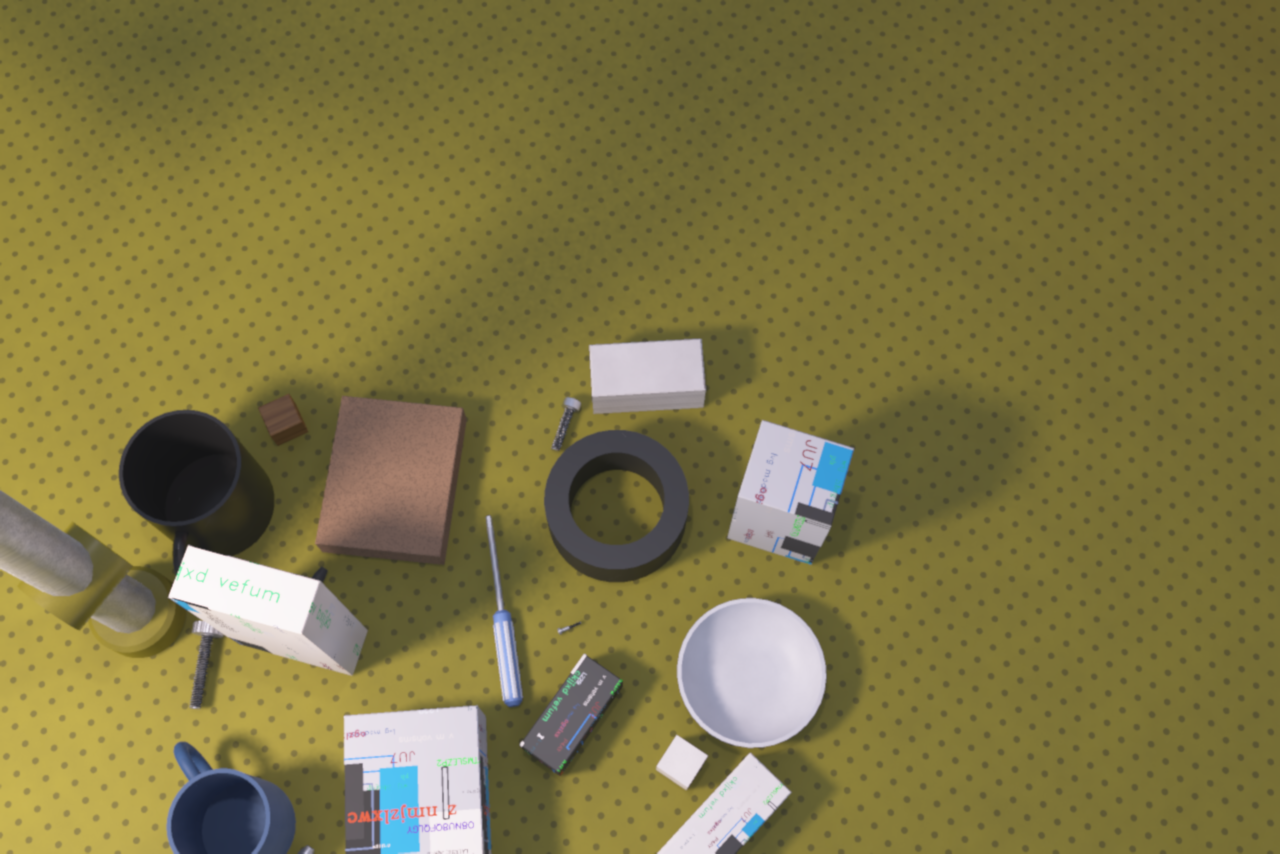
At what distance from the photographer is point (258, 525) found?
3.718 ft

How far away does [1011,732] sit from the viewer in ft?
3.623

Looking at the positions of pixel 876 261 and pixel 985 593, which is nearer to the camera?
pixel 985 593

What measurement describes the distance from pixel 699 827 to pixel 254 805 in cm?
34.0

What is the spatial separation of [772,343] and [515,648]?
0.337 metres

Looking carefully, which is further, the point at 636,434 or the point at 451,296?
the point at 451,296

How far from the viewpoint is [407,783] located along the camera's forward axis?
1.027 meters

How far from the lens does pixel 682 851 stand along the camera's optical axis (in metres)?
1.040

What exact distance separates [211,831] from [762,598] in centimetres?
46.0

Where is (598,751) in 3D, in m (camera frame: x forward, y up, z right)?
(1.098, -0.252, -0.032)

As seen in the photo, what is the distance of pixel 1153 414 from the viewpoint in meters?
1.189

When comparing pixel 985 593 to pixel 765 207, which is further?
pixel 765 207

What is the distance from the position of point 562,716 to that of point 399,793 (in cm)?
13.4

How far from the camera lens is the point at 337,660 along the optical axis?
1.056 meters

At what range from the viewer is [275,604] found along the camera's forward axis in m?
0.950

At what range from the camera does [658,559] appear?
1.109 meters

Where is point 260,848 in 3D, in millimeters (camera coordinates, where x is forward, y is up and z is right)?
(996, -297, -267)

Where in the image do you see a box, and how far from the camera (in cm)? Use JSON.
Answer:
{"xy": [269, 609], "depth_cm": 94.9}
